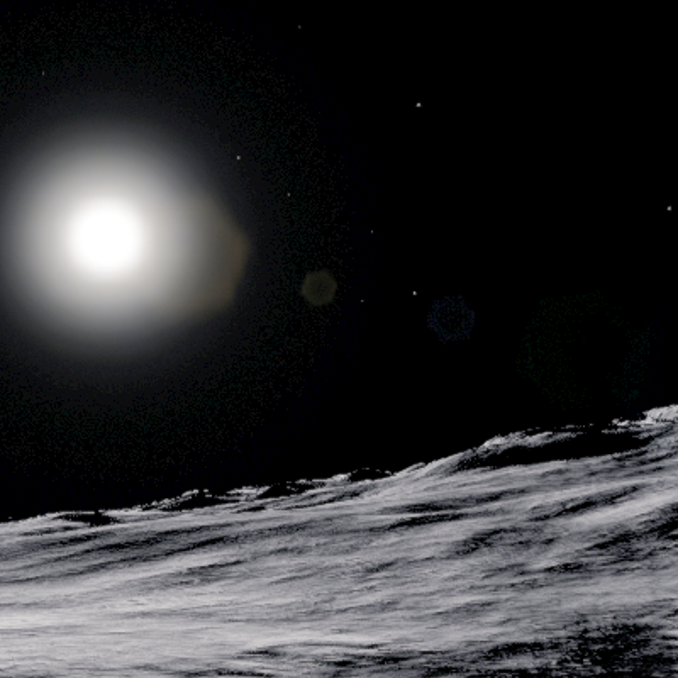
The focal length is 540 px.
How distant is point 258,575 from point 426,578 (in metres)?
18.6

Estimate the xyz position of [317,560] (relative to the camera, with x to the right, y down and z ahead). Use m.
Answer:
(-1.80, 22.62, 57.34)

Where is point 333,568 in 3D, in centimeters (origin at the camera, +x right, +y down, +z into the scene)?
(-22, 2093, 5105)

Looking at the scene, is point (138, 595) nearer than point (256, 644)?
No

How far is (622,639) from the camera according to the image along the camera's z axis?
78.4 feet

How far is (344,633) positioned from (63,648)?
1226 cm

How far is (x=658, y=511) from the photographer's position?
55.1 meters

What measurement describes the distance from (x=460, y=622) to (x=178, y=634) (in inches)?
541

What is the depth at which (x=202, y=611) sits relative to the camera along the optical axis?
1425 inches

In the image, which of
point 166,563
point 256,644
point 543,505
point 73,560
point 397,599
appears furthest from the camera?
point 73,560

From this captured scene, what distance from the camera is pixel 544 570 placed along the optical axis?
1552 inches

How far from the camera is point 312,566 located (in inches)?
2110

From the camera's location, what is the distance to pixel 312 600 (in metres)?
37.0

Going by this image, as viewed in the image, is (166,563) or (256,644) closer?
(256,644)

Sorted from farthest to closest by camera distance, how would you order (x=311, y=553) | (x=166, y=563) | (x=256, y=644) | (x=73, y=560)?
(x=73, y=560)
(x=166, y=563)
(x=311, y=553)
(x=256, y=644)

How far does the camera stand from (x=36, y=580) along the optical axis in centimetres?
6734

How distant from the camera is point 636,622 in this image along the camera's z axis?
25.9m

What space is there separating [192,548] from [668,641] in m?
68.1

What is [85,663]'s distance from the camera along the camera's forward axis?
20.5 m

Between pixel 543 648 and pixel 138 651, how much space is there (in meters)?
16.7

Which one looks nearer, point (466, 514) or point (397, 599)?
point (397, 599)

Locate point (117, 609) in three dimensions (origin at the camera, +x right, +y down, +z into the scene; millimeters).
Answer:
(-15036, 18712, 40159)

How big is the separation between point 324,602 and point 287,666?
15.2 meters
